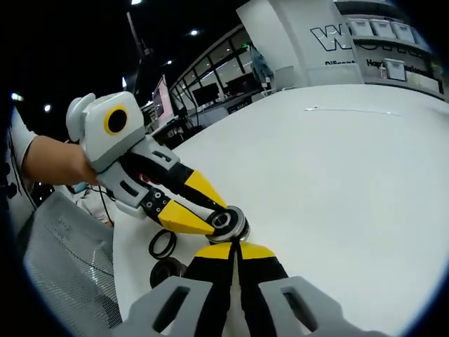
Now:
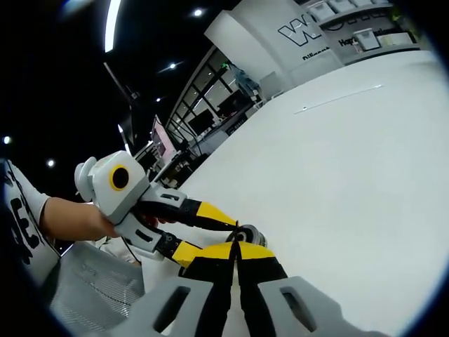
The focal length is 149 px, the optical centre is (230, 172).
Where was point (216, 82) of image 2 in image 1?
[232, 59]
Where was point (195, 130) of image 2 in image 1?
[197, 101]
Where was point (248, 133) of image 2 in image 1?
[251, 115]
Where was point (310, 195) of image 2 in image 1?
[306, 193]
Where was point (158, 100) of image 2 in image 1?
[169, 62]
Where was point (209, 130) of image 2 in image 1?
[211, 104]
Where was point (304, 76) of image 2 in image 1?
[322, 79]
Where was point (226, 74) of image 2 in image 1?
[244, 54]
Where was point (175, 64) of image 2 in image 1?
[197, 32]
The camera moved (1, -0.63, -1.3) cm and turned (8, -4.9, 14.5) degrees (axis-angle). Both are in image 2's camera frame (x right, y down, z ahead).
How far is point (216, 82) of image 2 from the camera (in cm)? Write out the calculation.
Match in image 1: (232, 59)
Lens distortion: too large to triangulate
Estimated depth: about 324.8 cm
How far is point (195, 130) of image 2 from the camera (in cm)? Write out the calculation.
Match in image 1: (197, 101)
Lens distortion: too large to triangulate
Estimated depth: about 247.7 cm
